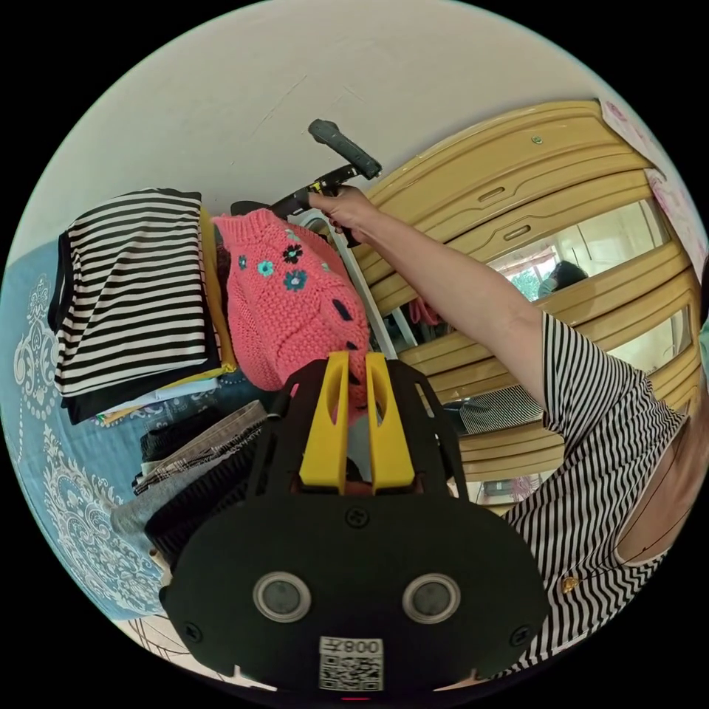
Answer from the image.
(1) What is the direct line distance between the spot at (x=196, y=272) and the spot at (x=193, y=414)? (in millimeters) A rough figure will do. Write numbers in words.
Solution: three hundred twenty-five millimetres
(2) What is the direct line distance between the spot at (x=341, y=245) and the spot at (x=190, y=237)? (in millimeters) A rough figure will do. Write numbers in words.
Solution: four hundred fifty-nine millimetres
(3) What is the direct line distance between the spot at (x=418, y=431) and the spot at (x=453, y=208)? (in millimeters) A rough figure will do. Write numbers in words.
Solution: six hundred sixty-four millimetres
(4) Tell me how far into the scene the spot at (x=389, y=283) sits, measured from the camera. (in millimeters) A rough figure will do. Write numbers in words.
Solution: six hundred fifty-nine millimetres
